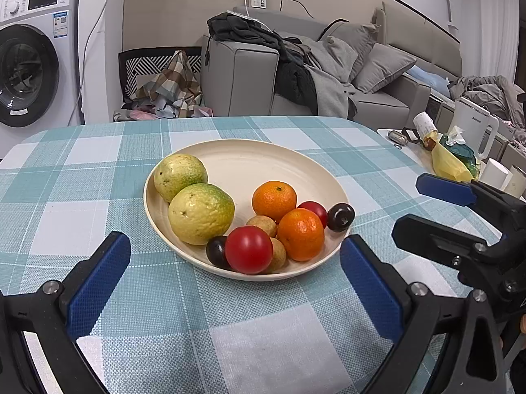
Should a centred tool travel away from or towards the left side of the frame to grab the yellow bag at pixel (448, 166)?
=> Away from.
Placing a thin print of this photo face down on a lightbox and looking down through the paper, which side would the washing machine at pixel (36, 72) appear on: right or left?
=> Right.
